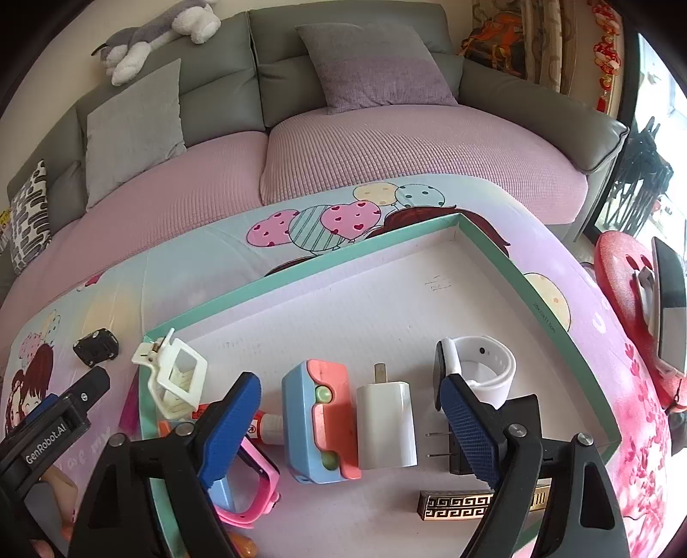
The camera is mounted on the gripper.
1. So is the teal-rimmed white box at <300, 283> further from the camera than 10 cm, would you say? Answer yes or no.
yes
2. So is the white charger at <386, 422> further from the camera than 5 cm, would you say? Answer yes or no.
yes
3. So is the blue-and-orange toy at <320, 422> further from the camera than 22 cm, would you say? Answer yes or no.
no
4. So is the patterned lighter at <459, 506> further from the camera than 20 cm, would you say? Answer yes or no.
no
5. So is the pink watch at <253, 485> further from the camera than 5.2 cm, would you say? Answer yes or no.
yes
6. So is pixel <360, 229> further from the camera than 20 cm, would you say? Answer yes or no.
yes
